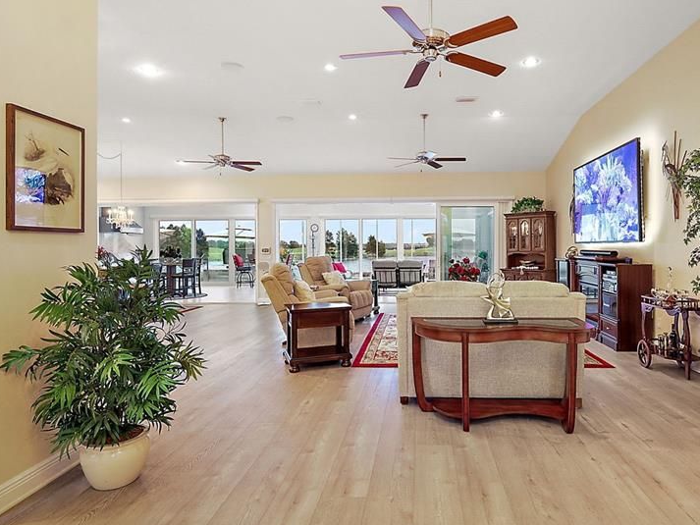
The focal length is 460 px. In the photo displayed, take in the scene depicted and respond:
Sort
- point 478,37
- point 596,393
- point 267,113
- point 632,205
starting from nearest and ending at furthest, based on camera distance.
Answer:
point 478,37, point 596,393, point 632,205, point 267,113

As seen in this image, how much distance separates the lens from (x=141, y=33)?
465cm

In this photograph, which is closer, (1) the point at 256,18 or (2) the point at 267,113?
(1) the point at 256,18

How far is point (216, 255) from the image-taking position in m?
13.9

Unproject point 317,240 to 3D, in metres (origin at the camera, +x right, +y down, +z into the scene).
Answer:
(-0.82, -0.60, 12.72)

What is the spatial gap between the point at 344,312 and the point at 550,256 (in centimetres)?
504

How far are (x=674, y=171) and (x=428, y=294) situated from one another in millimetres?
2985

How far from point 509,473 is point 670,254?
3.43 meters

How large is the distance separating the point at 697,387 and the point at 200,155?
8.42m

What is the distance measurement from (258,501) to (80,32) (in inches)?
104

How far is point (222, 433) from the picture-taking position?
121 inches

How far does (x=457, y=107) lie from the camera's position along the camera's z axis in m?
6.55

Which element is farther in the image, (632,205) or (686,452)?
(632,205)

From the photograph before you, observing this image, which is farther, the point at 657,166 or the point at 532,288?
the point at 657,166

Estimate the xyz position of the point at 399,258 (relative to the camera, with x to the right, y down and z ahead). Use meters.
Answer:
(1.44, -0.12, 12.86)

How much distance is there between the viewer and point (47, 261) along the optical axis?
8.24 ft

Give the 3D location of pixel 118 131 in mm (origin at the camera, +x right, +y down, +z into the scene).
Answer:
(-3807, -2187, 8097)

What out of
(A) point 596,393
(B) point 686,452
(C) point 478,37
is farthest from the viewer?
(A) point 596,393

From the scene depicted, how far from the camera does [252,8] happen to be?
4.05 meters

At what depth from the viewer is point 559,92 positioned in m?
5.87

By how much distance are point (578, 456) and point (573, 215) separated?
17.6 feet

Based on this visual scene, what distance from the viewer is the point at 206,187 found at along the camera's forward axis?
10249 millimetres

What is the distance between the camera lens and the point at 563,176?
7785 mm
